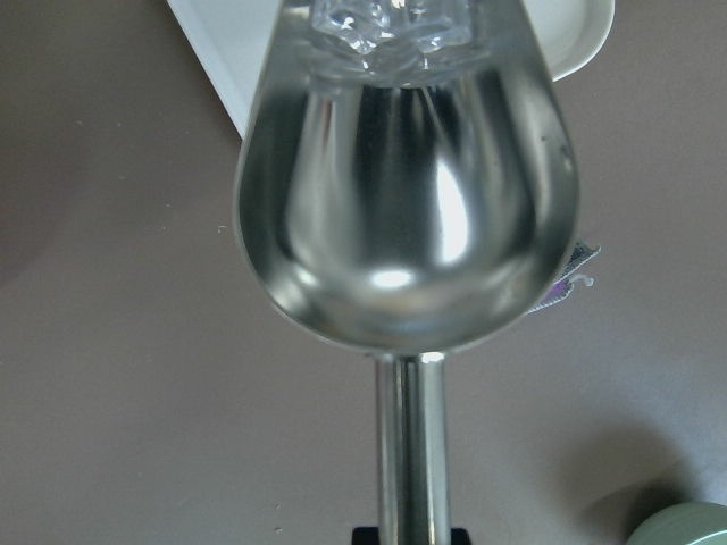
Query: Give the depth of the surface at <232, 190> relative to the camera. I need it in centimetres.
Result: 31.5 centimetres
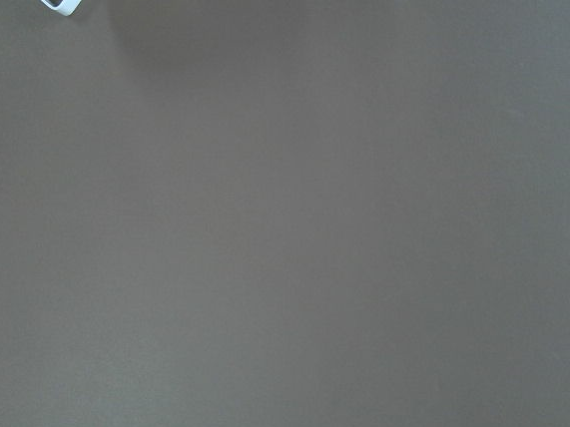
Query: Give the depth of the surface at <378, 395> relative to the camera. I need it in centimetres.
Result: 32.8 centimetres
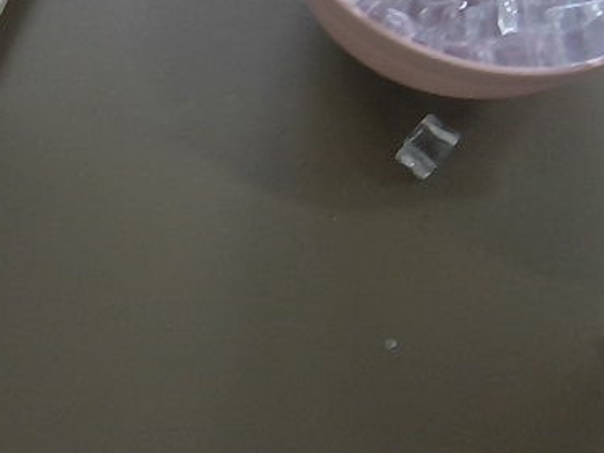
Query: Give the depth of the surface at <208, 153> relative to the camera. I need it in centimetres.
Result: 37.1 centimetres
